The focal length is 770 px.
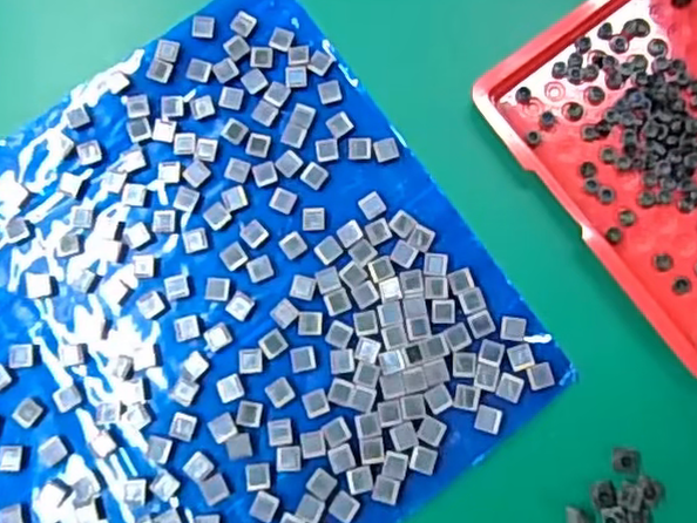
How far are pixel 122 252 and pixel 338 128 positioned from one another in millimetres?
69

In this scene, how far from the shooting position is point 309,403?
0.213m

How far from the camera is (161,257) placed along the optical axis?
0.739 ft

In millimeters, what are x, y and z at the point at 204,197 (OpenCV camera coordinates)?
(-40, -19, 224)

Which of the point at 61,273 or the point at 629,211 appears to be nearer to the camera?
the point at 629,211

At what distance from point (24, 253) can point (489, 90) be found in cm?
13.8

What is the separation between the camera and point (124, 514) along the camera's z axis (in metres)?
0.217

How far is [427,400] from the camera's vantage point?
20.8cm

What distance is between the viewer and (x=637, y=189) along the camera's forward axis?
8.15 inches

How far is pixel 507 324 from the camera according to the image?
20.6 centimetres

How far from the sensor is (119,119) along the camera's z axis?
23.1 cm

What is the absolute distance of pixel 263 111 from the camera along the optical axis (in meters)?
0.223

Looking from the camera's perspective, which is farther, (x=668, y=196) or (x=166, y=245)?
(x=166, y=245)

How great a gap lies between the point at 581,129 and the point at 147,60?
129 millimetres

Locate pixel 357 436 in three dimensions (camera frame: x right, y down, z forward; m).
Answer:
(0.003, 0.044, 0.210)

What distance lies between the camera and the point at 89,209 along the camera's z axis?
22.8 centimetres

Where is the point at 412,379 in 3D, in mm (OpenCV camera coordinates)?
(18, 30, 209)

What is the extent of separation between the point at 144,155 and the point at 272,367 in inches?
2.79

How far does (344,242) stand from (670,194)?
0.299ft
